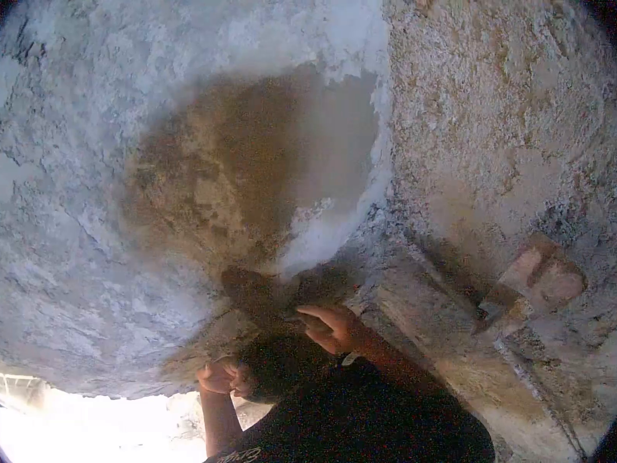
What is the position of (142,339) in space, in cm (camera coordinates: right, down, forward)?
(-25.7, 16.8, 27.5)

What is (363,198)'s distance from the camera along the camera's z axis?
0.483 meters

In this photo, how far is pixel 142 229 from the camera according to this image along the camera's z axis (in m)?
0.200

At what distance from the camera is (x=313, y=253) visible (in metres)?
0.505

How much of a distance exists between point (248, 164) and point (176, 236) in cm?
11.4

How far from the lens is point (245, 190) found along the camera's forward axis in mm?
268

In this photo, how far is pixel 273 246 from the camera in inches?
14.99

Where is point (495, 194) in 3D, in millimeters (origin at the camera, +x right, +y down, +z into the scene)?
(284, -57, 273)

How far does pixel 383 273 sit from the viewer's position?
0.950 m

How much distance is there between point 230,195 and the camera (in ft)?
0.850

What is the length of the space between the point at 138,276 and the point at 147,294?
0.113 ft

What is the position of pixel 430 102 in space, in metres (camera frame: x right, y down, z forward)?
(0.177, -0.185, 0.271)

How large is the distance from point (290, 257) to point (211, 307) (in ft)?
0.571

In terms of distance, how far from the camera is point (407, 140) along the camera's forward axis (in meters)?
0.360

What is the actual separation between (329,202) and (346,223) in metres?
0.136

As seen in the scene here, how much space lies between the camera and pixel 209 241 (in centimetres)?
27.8
